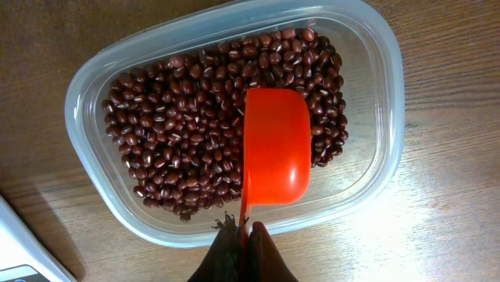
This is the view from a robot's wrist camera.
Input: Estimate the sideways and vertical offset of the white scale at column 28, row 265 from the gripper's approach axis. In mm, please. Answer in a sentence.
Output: To center the white scale at column 28, row 265 on the tool axis, the gripper moves 201 mm left and 128 mm down.
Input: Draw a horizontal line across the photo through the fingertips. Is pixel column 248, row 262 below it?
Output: Yes.
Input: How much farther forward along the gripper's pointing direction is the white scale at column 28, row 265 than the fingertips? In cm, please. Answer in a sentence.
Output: The forward distance from the fingertips along the gripper's axis to the white scale at column 28, row 265 is 8.9 cm.
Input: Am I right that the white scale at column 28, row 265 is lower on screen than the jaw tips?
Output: Yes.
